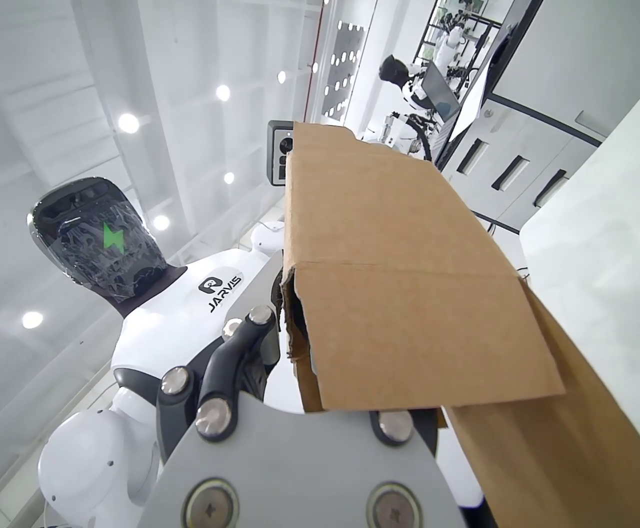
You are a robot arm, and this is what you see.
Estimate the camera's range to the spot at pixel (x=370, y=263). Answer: Around 8.3 centimetres
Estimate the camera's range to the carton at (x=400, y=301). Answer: Around 7.5 centimetres
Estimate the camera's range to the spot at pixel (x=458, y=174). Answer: Around 80.9 centimetres
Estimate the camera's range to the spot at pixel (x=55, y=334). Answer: Around 294.9 centimetres
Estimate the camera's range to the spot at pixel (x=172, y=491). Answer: Around 4.8 centimetres
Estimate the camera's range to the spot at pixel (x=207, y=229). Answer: Around 497.7 centimetres
